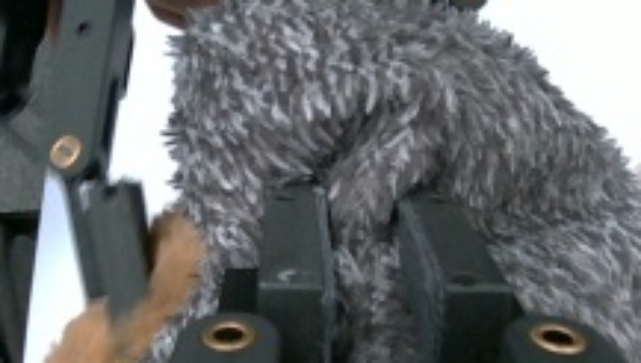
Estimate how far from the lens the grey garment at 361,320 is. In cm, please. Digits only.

9.1

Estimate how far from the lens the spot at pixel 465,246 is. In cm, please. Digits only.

8.4

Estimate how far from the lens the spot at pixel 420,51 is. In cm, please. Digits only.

10.5

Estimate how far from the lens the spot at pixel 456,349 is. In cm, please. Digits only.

7.7

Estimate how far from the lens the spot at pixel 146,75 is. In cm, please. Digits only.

46.0

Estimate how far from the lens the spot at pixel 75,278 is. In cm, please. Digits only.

37.8

